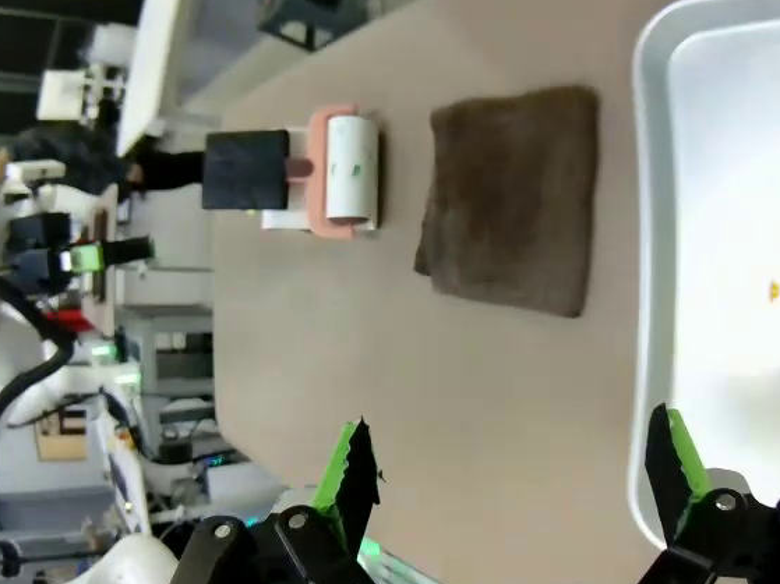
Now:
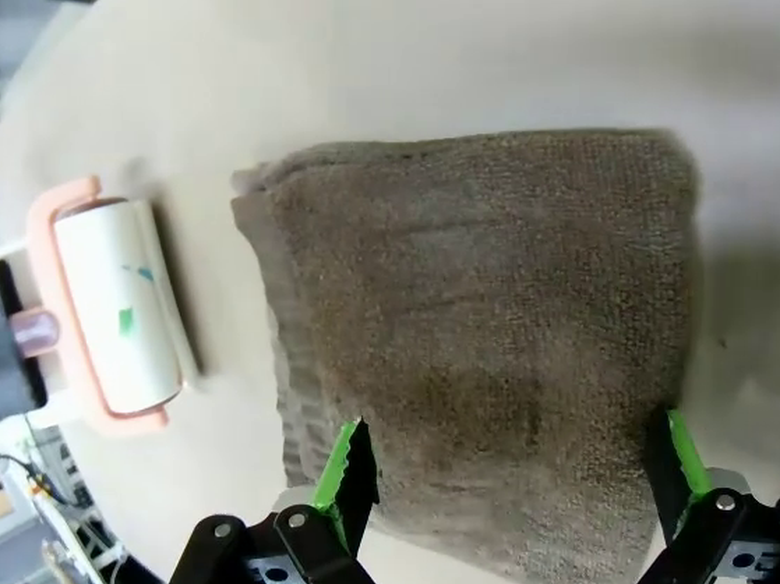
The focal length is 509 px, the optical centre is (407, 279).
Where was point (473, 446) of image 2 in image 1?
[511, 220]
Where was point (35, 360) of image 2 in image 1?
[289, 185]
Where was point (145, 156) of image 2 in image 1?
[380, 109]
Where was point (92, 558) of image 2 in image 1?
[151, 512]
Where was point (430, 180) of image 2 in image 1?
[511, 107]
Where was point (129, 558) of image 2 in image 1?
[185, 523]
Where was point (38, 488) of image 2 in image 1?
[126, 435]
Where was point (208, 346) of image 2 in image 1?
[388, 207]
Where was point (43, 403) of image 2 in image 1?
[285, 208]
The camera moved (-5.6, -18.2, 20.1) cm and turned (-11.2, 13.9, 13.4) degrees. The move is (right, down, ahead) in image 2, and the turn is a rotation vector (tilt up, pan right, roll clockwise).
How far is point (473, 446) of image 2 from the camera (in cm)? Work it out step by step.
In image 1: (511, 220)
Lens distortion: small
Without the rotation = (511, 220) rotated by (11.2, -13.9, -13.4) degrees = (360, 109)
Disparity in y = 109 - 446 = -337 px
Pixels from centre = 109 - 279 = -170 px
Depth = (focal length * move down - pixels from centre * move ahead) / disparity = (509 * (-18.2) - (-170) * 20.1) / (-337) = (-9263.8 - (-3417)) / (-337) = -5846.8 / (-337) = 17.3 cm
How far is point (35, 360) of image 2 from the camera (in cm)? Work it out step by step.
In image 1: (289, 185)
Lens distortion: too large to triangulate
Depth by eye: about 21.6 cm
